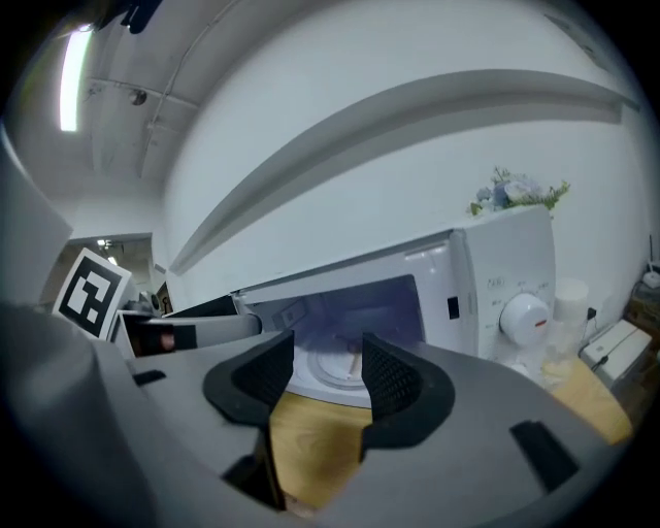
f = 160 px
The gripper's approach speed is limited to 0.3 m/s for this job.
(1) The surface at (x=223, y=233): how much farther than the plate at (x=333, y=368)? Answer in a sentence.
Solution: The surface at (x=223, y=233) is farther by 30.6 in.
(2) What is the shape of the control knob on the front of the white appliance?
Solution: Round
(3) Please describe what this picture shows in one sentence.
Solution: A wide-angle view past two black gripper jaws shows an open white microwave on a wooden surface, with blue and white flowers on top of it and a white wall behind.
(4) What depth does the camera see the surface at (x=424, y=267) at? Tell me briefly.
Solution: Estimated at 5.0 in.
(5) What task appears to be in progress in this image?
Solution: Reaching towards an open microwave
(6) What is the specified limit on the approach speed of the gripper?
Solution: 0.3 m/s
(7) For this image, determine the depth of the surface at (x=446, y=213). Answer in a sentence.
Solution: The depth is 18.5 in.
